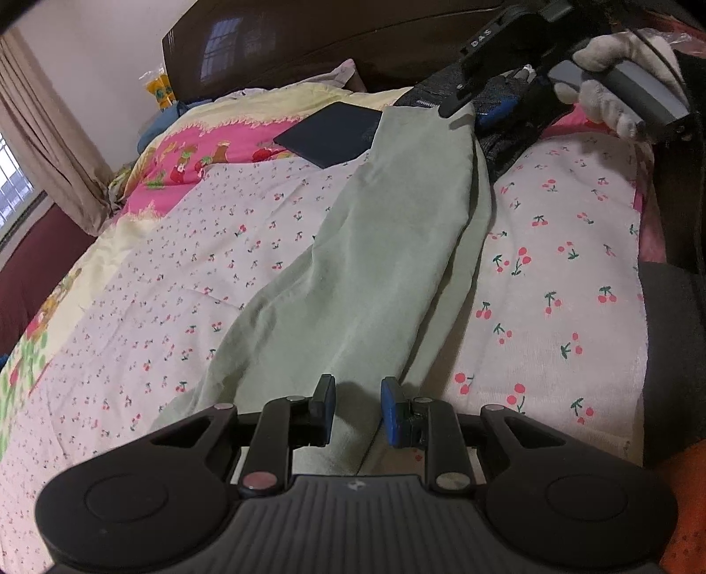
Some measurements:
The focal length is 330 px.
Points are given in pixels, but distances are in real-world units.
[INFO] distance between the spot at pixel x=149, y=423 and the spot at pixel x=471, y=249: 298 millimeters.
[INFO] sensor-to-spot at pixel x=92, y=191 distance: 1444 millimeters.
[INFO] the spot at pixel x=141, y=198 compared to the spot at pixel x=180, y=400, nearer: The spot at pixel x=180, y=400.
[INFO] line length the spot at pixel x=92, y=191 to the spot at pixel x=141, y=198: 1344 millimeters.
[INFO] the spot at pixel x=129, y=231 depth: 645 millimeters.
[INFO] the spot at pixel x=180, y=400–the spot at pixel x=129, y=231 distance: 633 millimeters.
